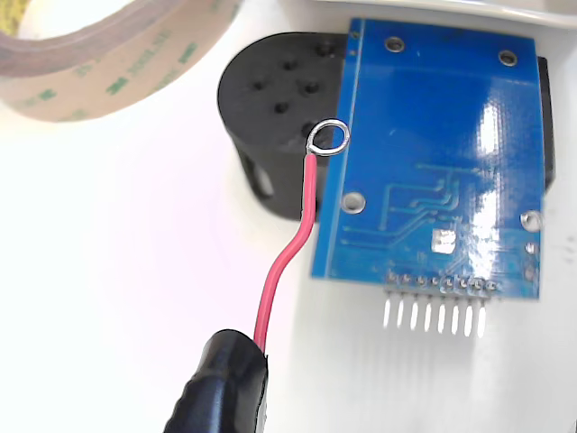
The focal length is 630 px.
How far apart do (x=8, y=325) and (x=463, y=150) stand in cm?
26.2

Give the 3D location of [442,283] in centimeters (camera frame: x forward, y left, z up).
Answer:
(21.7, -4.9, -2.3)

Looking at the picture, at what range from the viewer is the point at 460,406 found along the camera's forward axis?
27.3 centimetres

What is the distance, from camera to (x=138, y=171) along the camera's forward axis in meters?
0.344

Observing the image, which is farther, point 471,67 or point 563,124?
point 563,124

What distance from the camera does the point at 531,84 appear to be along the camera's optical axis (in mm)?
246

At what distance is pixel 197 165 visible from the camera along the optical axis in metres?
0.340

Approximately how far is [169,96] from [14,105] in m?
0.111

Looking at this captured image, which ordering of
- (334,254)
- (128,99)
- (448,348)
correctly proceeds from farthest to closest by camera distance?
(128,99) > (448,348) > (334,254)

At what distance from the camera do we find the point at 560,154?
31.8 centimetres

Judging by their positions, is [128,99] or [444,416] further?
[128,99]

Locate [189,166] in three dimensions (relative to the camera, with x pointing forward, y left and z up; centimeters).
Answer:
(34.1, 6.4, 2.9)

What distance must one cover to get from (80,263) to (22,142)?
105 millimetres

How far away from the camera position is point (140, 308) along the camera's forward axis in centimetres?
31.1

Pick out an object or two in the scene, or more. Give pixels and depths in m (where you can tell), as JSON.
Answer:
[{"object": "red wire", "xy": [288, 256]}, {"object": "circuit board", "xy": [442, 136], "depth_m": 0.240}, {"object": "tape roll", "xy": [108, 53], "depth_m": 0.322}]

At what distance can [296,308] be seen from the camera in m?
0.302

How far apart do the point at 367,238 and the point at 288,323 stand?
9.0 centimetres

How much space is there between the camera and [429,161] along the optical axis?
9.31 inches
